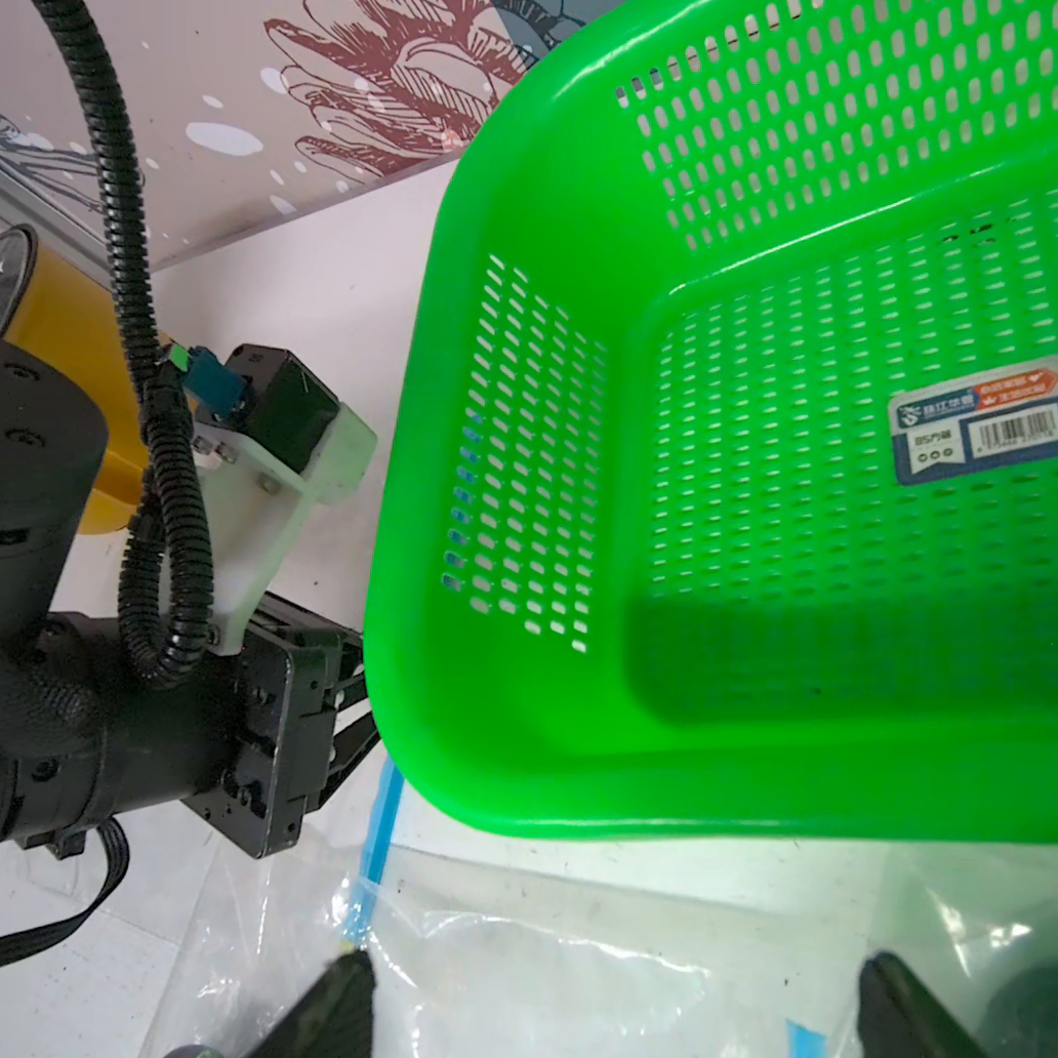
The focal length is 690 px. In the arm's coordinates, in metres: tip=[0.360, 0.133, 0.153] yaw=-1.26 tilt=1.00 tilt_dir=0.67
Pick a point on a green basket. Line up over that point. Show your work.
Green basket: pixel (801, 203)
Spot straight below the gripper: (839, 970)
Gap right in the image ≈ 0.024 m (measured parallel to the ground, though from here the point appears left of the landing spot)
Gap up in the image ≈ 0.259 m
Image right, in the arm's axes = (cos(yaw), sin(yaw)) = (cos(-1.26), sin(-1.26)) = (0.306, -0.952)
Image up, in the arm's axes = (-sin(yaw), cos(yaw)) = (0.952, 0.306)
Move = gap right × image right + gap up × image up = 0.024 × (0.306, -0.952) + 0.259 × (0.952, 0.306) = (0.254, 0.056) m
New position = tip + move = (0.360, 0.133) + (0.254, 0.056) = (0.614, 0.189) m
Length of the move = √(0.254² + 0.056²) = 0.260 m
Lined up before the move (within 0.02 m)? 0.260 ≥ 0.02, so no
